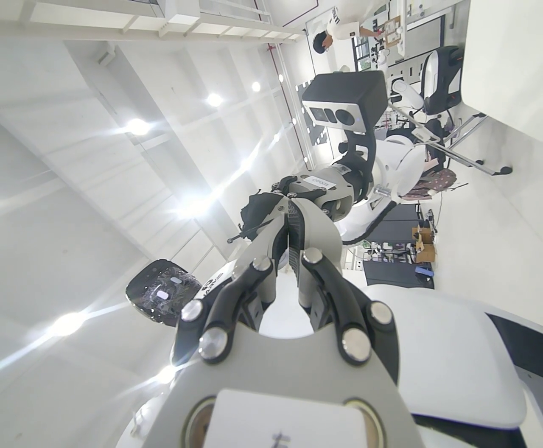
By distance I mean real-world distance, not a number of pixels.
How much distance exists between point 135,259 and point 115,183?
1.292m

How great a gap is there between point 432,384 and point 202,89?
16.472 feet

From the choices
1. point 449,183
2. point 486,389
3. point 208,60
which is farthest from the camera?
point 208,60

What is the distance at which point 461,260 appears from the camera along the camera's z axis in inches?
99.52

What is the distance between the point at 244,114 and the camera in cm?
484.9

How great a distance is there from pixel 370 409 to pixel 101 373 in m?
4.490

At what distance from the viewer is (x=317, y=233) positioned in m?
0.099

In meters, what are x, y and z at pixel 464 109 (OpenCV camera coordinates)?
(2.025, -1.146, 2.170)

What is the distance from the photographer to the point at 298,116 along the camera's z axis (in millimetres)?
6312

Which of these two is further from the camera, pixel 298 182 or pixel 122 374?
pixel 122 374

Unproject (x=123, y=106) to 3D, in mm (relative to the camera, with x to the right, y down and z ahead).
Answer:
(-2749, -1719, 3162)

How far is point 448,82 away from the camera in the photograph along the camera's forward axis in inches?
83.64

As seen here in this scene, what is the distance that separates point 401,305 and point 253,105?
223.32 inches

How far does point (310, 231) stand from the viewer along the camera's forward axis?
0.327 ft

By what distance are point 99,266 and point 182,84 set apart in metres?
3.492

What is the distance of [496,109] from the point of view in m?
0.335

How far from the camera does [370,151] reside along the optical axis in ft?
0.696

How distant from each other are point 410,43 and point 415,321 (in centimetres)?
361.5

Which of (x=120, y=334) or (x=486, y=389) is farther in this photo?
(x=120, y=334)

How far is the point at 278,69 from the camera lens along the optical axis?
18.614 ft

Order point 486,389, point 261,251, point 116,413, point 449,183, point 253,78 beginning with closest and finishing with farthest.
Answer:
point 261,251, point 486,389, point 449,183, point 116,413, point 253,78

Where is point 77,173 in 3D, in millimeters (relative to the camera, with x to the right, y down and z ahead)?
(-3005, -519, 2708)

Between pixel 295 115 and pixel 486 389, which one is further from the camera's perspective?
pixel 295 115
